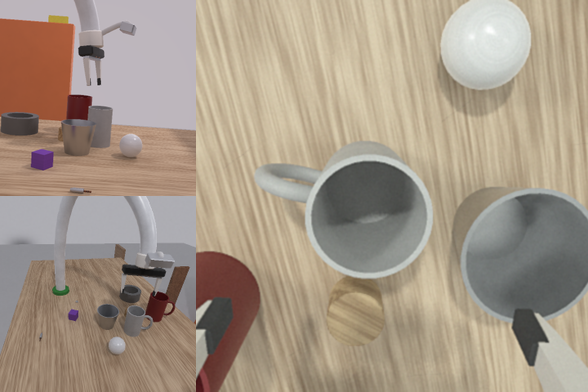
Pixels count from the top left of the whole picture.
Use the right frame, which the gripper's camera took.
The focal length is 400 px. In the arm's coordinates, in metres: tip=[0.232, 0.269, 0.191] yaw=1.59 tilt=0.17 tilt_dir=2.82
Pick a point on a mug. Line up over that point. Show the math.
Mug: pixel (358, 208)
Spot straight below the gripper: (364, 212)
Error right in the image ≈ -0.005 m
Error up in the image ≈ 0.003 m
Image right, in the arm's axes = (cos(yaw), sin(yaw)) = (cos(1.59), sin(1.59)) = (-0.019, 1.000)
Image up, in the arm's axes = (-sin(yaw), cos(yaw)) = (-1.000, -0.019)
Move = error right * image right + error up * image up = -0.005 * (-0.019, 1.000) + 0.003 * (-1.000, -0.019) = (-0.003, -0.005) m
Goal = tip + move = (0.232, 0.269) + (-0.003, -0.005) = (0.229, 0.264) m
Length of the move = sqrt((-0.003)^2 + (-0.005)^2) = 0.006 m
Lined up already (within 0.02 m)? 0.006 < 0.02, so yes
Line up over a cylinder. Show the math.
Cylinder: pixel (355, 311)
Spot straight below the gripper: (364, 212)
Error right in the image ≈ -0.005 m
Error up in the image ≈ -0.066 m
Image right, in the arm's axes = (cos(yaw), sin(yaw)) = (cos(1.59), sin(1.59)) = (-0.019, 1.000)
Image up, in the arm's axes = (-sin(yaw), cos(yaw)) = (-1.000, -0.019)
Move = error right * image right + error up * image up = -0.005 * (-0.019, 1.000) + (-0.066) * (-1.000, -0.019) = (0.066, -0.004) m
Goal = tip + move = (0.232, 0.269) + (0.066, -0.004) = (0.298, 0.265) m
Length of the move = sqrt(0.066^2 + (-0.004)^2) = 0.066 m
Lined up already (within 0.02 m)? 0.066 >= 0.02, so no
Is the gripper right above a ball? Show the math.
Ball: pixel (485, 43)
Spot straight below the gripper: (364, 212)
Error right in the image ≈ 0.066 m
Error up in the image ≈ 0.117 m
Image right, in the arm's axes = (cos(yaw), sin(yaw)) = (cos(1.59), sin(1.59)) = (-0.019, 1.000)
Image up, in the arm's axes = (-sin(yaw), cos(yaw)) = (-1.000, -0.019)
Move = error right * image right + error up * image up = 0.066 * (-0.019, 1.000) + 0.117 * (-1.000, -0.019) = (-0.118, 0.064) m
Goal = tip + move = (0.232, 0.269) + (-0.118, 0.064) = (0.114, 0.333) m
Length of the move = sqrt((-0.118)^2 + 0.064^2) = 0.134 m
Lined up (within 0.02 m)? 0.134 >= 0.02, so no
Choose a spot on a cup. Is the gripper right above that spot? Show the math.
Cup: pixel (526, 250)
Spot straight below the gripper: (364, 212)
Error right in the image ≈ 0.125 m
Error up in the image ≈ -0.024 m
Image right, in the arm's axes = (cos(yaw), sin(yaw)) = (cos(1.59), sin(1.59)) = (-0.019, 1.000)
Image up, in the arm's axes = (-sin(yaw), cos(yaw)) = (-1.000, -0.019)
Move = error right * image right + error up * image up = 0.125 * (-0.019, 1.000) + (-0.024) * (-1.000, -0.019) = (0.022, 0.125) m
Goal = tip + move = (0.232, 0.269) + (0.022, 0.125) = (0.254, 0.394) m
Length of the move = sqrt(0.022^2 + 0.125^2) = 0.127 m
Lined up (within 0.02 m)? 0.127 >= 0.02, so no
